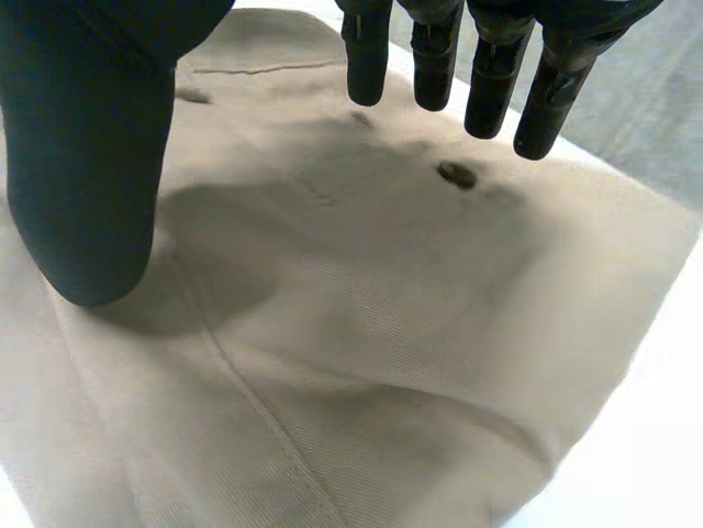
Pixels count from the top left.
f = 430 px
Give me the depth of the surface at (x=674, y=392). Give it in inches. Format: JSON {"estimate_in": 13.0}
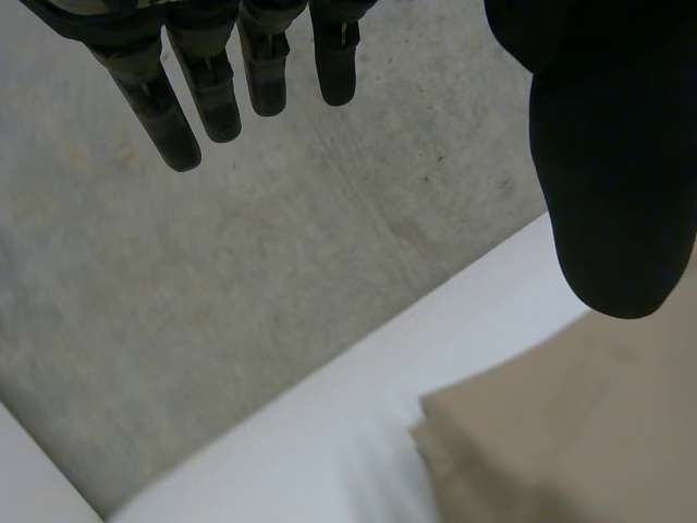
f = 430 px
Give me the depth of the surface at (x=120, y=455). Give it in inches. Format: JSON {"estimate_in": 23.8}
